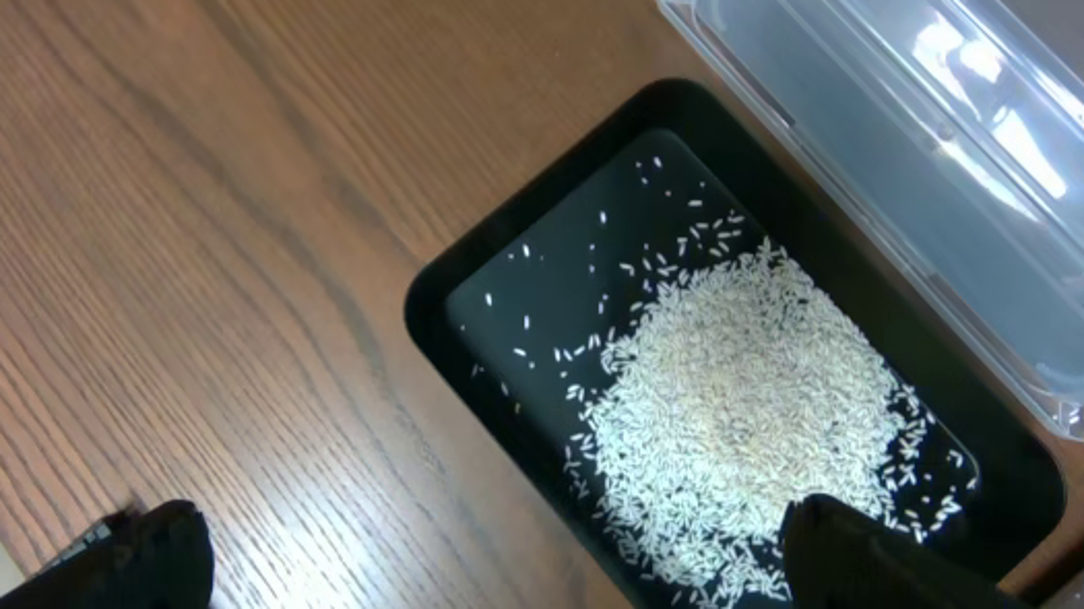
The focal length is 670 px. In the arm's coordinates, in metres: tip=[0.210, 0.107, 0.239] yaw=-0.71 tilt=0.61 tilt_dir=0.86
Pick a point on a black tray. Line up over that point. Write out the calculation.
Black tray: at (603, 205)
Where the gripper would land: (488, 437)
Error right in the image ≈ 0.059 m
Error up in the image ≈ 0.121 m
Image right, in the arm's axes = (cos(yaw), sin(yaw)) = (cos(-0.71), sin(-0.71)) = (0.758, -0.652)
Image up, in the arm's axes = (-sin(yaw), cos(yaw)) = (0.652, 0.758)
Move = error right * image right + error up * image up = 0.059 * (0.758, -0.652) + 0.121 * (0.652, 0.758) = (0.124, 0.053) m
Goal = tip + move = (0.210, 0.107) + (0.124, 0.053) = (0.334, 0.160) m
Length of the move = sqrt(0.124^2 + 0.053^2) = 0.135 m
Lined up to begin with (within 0.02 m)? 0.135 >= 0.02, so no
